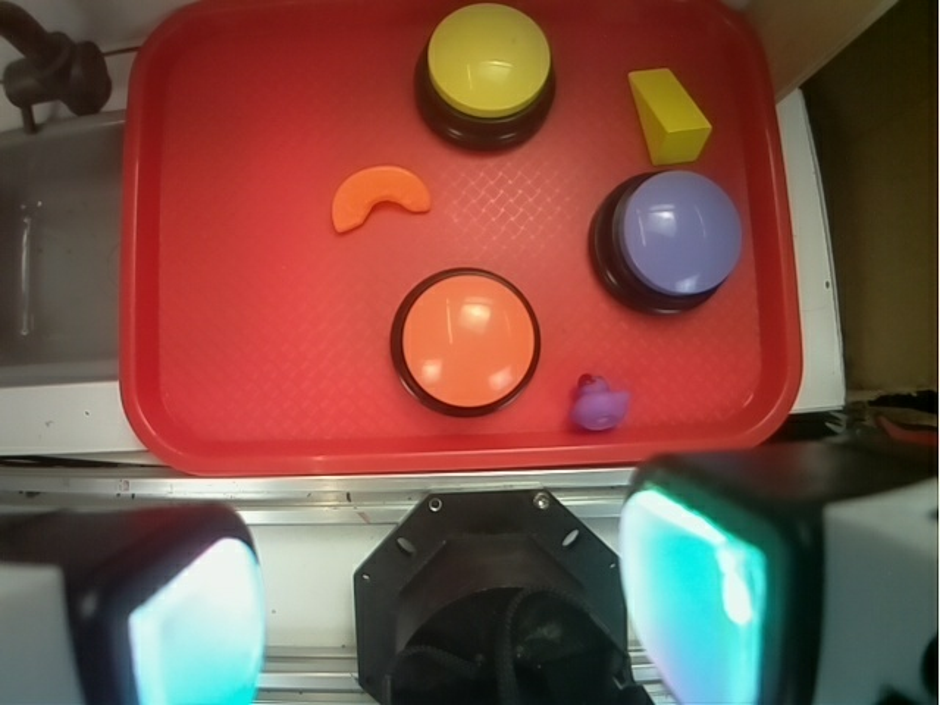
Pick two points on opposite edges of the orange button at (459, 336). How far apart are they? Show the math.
True size ≈ 8.3 cm
Edges: (413, 290), (518, 394)
Size in the image = sqrt((518 - 413)^2 + (394 - 290)^2) = 148 px
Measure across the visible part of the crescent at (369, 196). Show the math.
True size ≈ 5.5 cm
Edges: (333, 206), (422, 183)
Size in the image = sqrt((422 - 333)^2 + (206 - 183)^2) = 92 px
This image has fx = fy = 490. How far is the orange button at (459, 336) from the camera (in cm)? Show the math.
Distance = focal length * true size / size in the image = 490 * 8.3 / 148 = 27.5 cm
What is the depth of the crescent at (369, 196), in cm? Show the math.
Distance = focal length * true size / size in the image = 490 * 5.5 / 92 = 29.3 cm
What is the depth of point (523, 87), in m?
0.272
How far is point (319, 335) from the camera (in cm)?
29.1
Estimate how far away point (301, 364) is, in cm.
29.0
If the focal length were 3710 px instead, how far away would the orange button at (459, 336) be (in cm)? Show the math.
Distance = focal length * true size / size in the image = 3710 * 8.3 / 148 = 208.1 cm
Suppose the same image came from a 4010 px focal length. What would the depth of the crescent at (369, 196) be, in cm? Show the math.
Distance = focal length * true size / size in the image = 4010 * 5.5 / 92 = 239.7 cm
